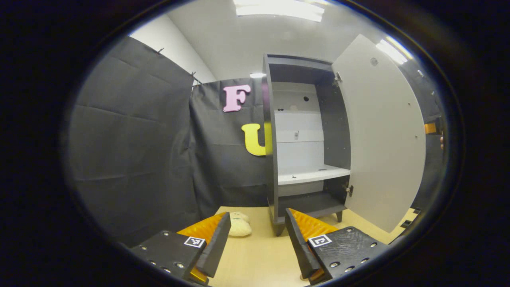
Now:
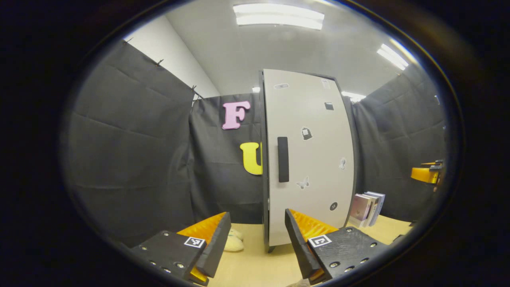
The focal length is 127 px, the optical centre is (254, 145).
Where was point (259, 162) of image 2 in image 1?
[261, 143]
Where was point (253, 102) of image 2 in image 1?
[253, 85]
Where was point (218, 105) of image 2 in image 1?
[219, 89]
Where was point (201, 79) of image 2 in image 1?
[198, 66]
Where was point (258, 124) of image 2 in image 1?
[260, 106]
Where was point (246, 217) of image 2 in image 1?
[250, 200]
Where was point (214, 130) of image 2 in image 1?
[215, 113]
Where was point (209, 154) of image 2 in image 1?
[211, 137]
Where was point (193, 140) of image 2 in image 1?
[194, 123]
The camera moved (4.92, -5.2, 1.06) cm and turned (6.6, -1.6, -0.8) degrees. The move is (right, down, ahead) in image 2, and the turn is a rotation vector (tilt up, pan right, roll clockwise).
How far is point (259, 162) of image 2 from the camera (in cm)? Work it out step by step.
Match in image 1: (261, 143)
Lens distortion: small
Without the rotation = (261, 143) rotated by (-6.6, 1.6, 0.8) degrees = (265, 158)
Parallax in x = 265 − 259 = 6 px, too small to triangulate
Depth ≈ 105.2 cm
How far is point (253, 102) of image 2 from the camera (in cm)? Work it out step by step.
Match in image 1: (253, 85)
Lens distortion: too large to triangulate
Depth ≈ 127.1 cm
